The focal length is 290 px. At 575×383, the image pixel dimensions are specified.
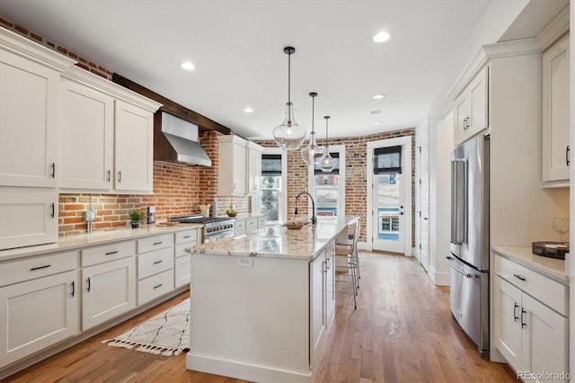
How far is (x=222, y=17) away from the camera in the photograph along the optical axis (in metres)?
2.30

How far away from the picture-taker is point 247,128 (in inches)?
236

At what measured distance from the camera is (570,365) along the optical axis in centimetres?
138

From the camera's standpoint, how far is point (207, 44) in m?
2.70

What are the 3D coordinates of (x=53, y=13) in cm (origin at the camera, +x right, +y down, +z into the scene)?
(-180, -137, 224)

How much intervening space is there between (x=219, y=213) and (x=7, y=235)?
3510 mm

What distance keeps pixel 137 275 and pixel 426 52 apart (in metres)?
3.67

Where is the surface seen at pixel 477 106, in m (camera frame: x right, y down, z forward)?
(1.56, -0.70, 2.38)

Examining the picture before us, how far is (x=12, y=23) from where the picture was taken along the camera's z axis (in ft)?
7.74

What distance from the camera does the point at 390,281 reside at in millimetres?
4266

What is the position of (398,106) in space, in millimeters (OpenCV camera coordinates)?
(1768, -1353, 4625)

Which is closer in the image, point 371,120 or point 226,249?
point 226,249

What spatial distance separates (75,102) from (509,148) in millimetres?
3625

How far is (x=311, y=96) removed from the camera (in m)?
4.11

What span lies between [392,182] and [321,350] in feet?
16.2

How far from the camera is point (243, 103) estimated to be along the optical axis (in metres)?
4.45

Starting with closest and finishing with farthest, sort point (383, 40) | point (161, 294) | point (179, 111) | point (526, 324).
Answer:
point (526, 324), point (383, 40), point (161, 294), point (179, 111)

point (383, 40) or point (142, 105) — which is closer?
point (383, 40)

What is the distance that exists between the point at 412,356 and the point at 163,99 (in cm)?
417

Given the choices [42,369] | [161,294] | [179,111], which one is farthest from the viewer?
[179,111]

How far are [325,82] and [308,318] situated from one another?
9.21 feet

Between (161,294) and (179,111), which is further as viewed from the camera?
(179,111)

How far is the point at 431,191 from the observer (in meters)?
4.38
